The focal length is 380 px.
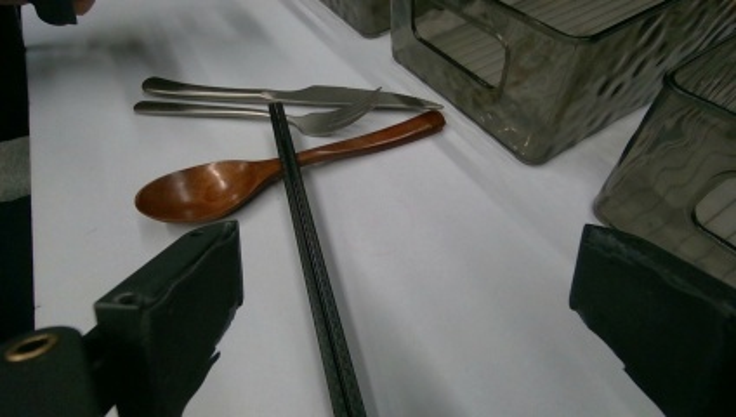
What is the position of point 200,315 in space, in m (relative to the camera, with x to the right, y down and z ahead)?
(-0.032, 0.020, 0.072)

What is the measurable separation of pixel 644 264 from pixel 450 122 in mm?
186

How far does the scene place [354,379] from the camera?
0.151m

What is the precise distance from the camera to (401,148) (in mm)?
232

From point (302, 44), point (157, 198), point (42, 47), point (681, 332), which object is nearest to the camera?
point (681, 332)

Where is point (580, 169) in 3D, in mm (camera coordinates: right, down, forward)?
(118, -22, 208)

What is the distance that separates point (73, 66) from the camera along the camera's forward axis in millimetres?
330

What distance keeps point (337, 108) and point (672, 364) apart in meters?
0.230

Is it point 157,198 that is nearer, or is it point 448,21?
point 157,198

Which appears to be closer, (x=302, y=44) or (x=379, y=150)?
(x=379, y=150)

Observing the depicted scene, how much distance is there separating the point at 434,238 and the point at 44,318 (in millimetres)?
197

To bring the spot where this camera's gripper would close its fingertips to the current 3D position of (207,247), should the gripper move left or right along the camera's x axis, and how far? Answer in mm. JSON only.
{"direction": "left", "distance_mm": 41}

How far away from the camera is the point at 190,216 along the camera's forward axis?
0.200 m

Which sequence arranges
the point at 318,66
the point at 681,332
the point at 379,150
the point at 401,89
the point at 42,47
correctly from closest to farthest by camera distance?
the point at 681,332 < the point at 379,150 < the point at 401,89 < the point at 318,66 < the point at 42,47

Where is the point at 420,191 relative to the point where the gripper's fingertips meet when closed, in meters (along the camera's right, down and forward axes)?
(0.021, -0.016, 0.097)

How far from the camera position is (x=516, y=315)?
0.163 m

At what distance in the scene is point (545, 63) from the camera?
0.170m

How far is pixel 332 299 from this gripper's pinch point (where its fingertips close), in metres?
0.070

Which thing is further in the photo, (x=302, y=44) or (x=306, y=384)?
(x=302, y=44)

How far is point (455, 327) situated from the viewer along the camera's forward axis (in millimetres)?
162

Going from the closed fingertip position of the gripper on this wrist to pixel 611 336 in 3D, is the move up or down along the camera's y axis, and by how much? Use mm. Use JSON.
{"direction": "down", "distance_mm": 20}

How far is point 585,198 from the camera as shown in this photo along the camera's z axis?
0.196 m

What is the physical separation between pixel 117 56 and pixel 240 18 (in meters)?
0.115

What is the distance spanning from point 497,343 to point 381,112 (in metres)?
0.161

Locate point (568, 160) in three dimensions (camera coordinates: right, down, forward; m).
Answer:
(0.114, -0.027, 0.213)

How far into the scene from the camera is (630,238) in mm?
75
